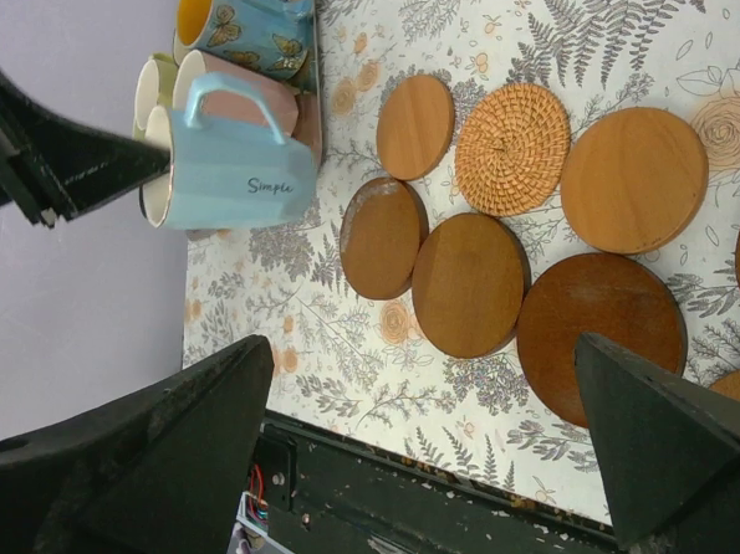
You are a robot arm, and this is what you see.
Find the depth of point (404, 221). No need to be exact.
approx. 455 mm
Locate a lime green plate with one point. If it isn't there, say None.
None
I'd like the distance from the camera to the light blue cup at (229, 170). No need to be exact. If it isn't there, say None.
approx. 382 mm
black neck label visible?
no
